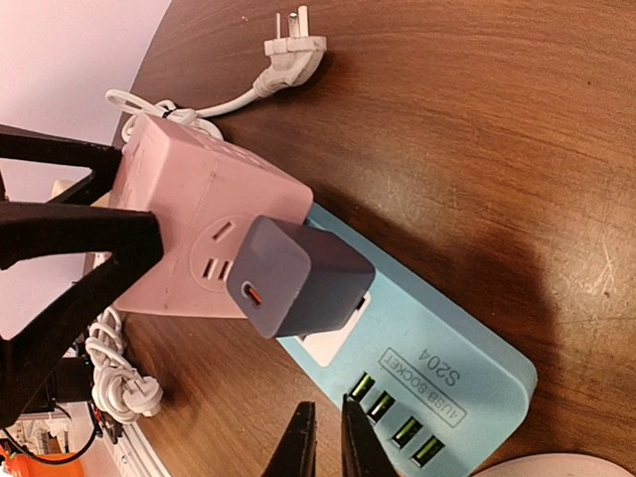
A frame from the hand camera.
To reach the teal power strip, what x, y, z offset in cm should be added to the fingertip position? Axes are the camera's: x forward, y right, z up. (-0.7, 3.2, 1.1)
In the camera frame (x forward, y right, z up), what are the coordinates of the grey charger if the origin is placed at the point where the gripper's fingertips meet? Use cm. (-0.7, -0.8, 4.3)
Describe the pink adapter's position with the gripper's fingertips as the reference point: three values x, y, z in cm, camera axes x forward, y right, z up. (0.3, -3.6, 6.9)
